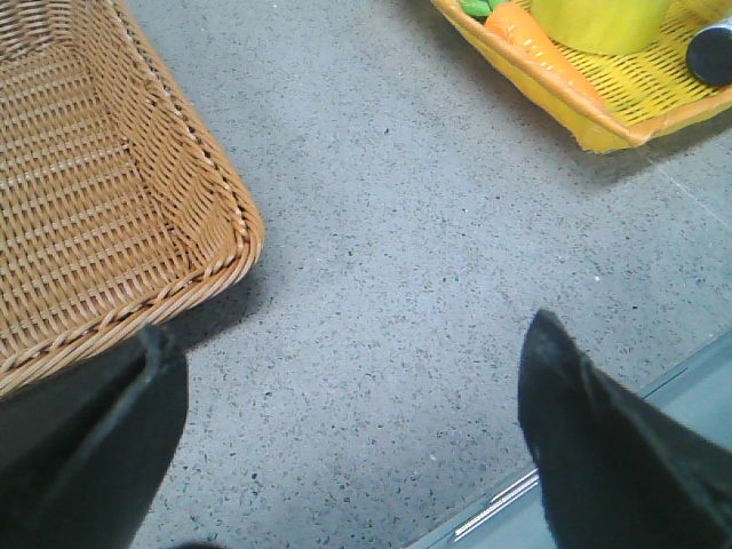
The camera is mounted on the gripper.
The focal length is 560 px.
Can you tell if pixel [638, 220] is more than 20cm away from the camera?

yes

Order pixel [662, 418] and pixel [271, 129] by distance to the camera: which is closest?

pixel [662, 418]

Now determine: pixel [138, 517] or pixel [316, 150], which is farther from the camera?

pixel [316, 150]

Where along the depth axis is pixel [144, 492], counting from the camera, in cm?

8.8

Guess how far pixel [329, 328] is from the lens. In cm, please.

32.6

